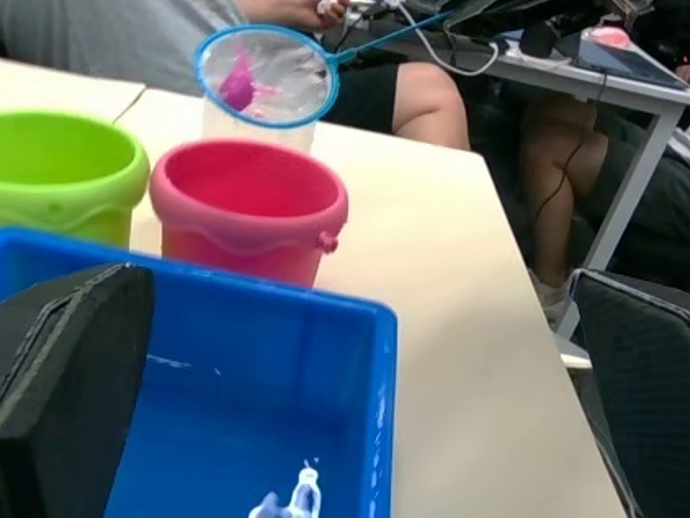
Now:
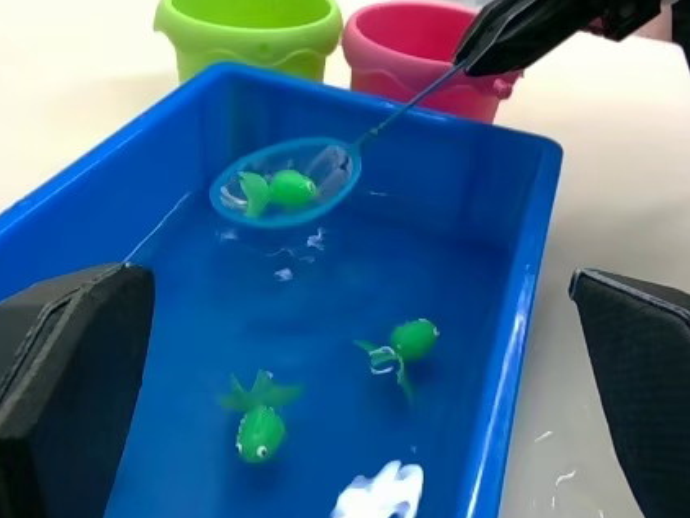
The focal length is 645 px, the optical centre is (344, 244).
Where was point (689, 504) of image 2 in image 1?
on the gripper
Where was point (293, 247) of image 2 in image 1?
hidden
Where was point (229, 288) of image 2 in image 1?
hidden
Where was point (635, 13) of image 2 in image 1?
moved
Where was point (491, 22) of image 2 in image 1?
moved
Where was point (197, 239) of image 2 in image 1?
out of view
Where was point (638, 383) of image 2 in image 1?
on the gripper
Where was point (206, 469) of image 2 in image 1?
out of view
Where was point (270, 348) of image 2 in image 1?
out of view
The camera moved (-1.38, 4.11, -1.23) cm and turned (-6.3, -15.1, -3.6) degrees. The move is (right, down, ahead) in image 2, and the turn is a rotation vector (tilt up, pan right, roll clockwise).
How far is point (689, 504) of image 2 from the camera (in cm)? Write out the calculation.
In image 1: it moves with the camera, so can't triangulate
Estimated depth ~ 7.2 cm
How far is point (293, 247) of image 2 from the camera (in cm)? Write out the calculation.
In image 1: hidden, so can't triangulate
Estimated depth ~ 32.1 cm
